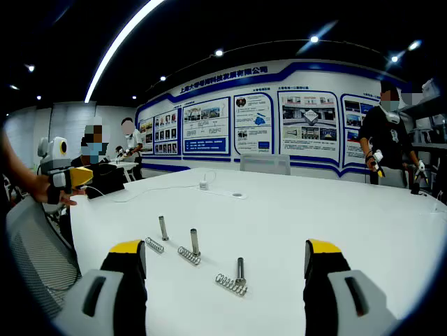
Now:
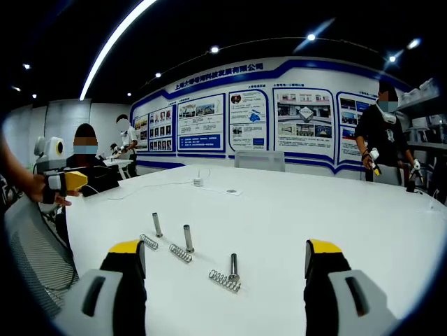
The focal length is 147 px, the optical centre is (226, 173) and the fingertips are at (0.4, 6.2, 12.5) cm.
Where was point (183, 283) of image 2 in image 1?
[189, 286]
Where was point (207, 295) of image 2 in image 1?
[212, 298]
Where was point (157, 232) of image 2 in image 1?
[163, 236]
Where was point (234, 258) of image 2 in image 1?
[241, 262]
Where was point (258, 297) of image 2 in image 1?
[263, 301]
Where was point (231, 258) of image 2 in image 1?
[238, 262]
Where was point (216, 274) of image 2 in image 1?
[223, 278]
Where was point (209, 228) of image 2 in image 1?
[215, 232]
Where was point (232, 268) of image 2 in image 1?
[239, 272]
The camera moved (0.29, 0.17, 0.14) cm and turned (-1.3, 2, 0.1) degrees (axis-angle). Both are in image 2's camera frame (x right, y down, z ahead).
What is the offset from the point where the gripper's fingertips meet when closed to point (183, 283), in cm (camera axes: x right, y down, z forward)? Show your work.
Same point in image 1: (189, 286)
Lens distortion: too large to triangulate
Estimated depth ≈ 17.2 cm
Right of the camera ≈ -6.5 cm
Down from the camera ≈ 16.7 cm
Offset = (right, down, depth) − fingertips = (-6.5, 16.7, 17.2) − (0.4, 6.2, 12.5) = (-6.9, 10.5, 4.7) cm
Is that point where the fingertips would close? no
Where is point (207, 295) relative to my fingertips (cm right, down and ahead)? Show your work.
Same point in image 1: (212, 298)
Lens distortion: too large to triangulate
Estimated depth ≈ 15.4 cm
Right of the camera ≈ -2.6 cm
Down from the camera ≈ 17.1 cm
Offset = (right, down, depth) − fingertips = (-2.6, 17.1, 15.4) − (0.4, 6.2, 12.5) = (-3.0, 10.9, 2.9) cm
Is that point where the fingertips would close? no
